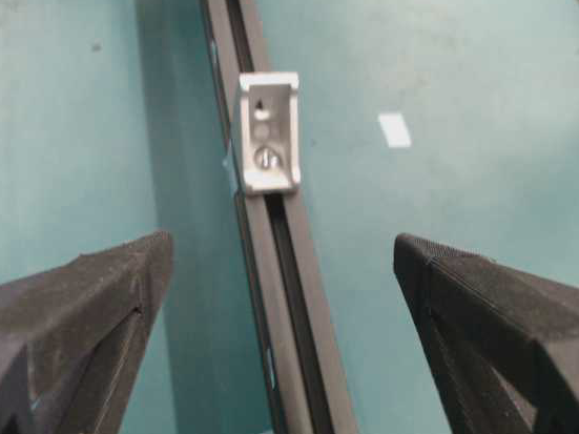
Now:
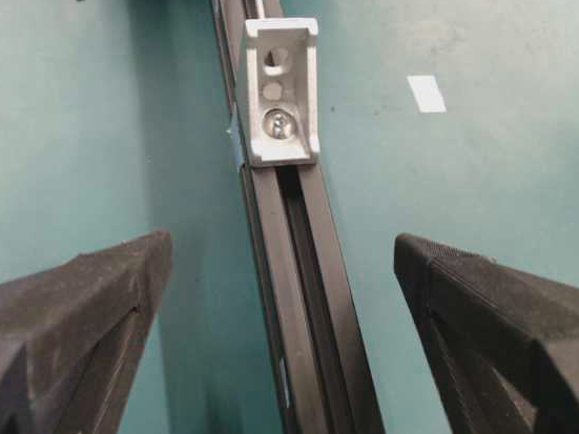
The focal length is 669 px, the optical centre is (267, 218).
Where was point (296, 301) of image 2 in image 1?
[281, 303]
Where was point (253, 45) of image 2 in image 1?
[246, 96]
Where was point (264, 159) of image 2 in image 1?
[254, 188]
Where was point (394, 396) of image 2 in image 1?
[363, 386]
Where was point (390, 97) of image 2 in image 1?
[363, 133]
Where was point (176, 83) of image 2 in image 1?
[178, 122]
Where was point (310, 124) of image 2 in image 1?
[292, 159]
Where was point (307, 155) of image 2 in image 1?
[290, 184]
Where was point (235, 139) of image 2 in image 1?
[230, 171]
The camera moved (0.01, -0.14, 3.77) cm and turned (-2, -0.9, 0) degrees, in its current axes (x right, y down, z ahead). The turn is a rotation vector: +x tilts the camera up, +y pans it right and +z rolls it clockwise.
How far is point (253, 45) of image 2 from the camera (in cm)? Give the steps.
In image 1: (246, 96)
Lens distortion: small
Without the rotation = (246, 96) rotated by (2, 0.9, 0) degrees = (256, 72)
Shift in y = 72 - 45 = 27 px
Pixels from centre = 72 - 218 = -146 px
Depth = (focal length * move down - pixels from centre * move ahead) / shift = (669 * (-0.14) - (-146) * 3.77) / 27 = (-93.66 - (-550.42)) / 27 = 456.76 / 27 = 16.9 cm
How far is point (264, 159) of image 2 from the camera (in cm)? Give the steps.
In image 1: (254, 188)
Lens distortion: small
Without the rotation = (254, 188) rotated by (2, 0.9, 0) degrees = (264, 165)
Shift in y = 165 - 159 = 6 px, too small to triangulate
Estimated depth: about 17.5 cm
